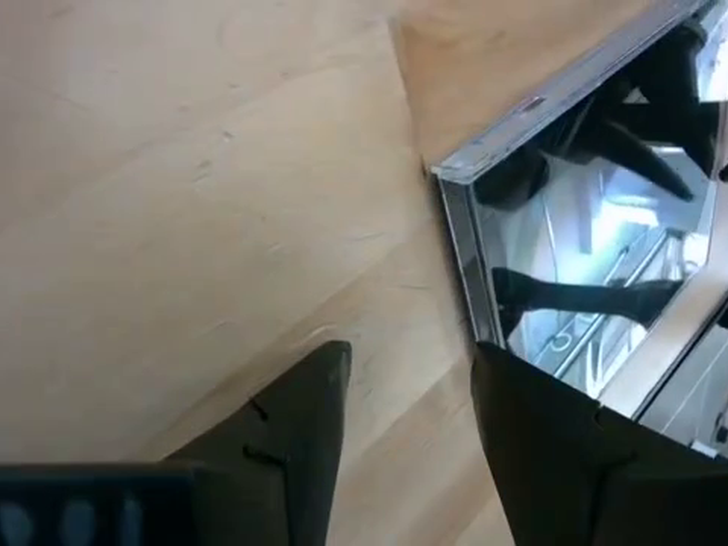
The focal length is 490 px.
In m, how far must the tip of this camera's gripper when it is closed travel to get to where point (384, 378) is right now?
0.017

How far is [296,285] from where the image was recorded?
0.323 ft

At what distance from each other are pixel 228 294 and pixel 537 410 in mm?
56

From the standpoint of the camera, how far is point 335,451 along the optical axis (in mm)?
94

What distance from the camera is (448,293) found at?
12.9 centimetres

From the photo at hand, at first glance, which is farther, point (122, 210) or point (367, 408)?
point (367, 408)

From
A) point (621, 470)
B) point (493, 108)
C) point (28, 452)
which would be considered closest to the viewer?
point (621, 470)

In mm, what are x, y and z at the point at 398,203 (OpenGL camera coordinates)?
(7, 15, -108)

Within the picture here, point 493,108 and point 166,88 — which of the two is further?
point 493,108

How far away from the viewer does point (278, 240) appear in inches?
3.64

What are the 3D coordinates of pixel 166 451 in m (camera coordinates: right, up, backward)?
(-0.037, -0.034, -0.092)

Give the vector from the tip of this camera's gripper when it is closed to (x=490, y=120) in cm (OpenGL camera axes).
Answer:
(2.0, 5.7, -1.0)

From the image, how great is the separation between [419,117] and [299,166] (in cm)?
3.0

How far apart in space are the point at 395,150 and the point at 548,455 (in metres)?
0.064

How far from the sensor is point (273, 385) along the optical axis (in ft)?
0.264

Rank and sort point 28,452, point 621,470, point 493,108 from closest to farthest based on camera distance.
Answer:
point 621,470 < point 28,452 < point 493,108

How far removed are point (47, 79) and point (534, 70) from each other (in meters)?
0.106

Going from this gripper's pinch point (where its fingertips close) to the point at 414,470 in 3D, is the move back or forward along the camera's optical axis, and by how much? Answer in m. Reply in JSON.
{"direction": "forward", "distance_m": 0.037}

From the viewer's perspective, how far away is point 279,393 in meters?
0.078

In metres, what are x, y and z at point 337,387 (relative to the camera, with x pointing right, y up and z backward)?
(-0.005, -0.021, -0.091)

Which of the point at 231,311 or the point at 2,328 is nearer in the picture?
the point at 2,328

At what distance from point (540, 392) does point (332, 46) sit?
69mm

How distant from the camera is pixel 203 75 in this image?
0.247 feet

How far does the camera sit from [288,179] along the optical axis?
90mm

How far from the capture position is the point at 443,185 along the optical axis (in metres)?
0.115

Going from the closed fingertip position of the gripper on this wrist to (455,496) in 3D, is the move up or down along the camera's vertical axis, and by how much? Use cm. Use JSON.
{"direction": "down", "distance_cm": 5.7}
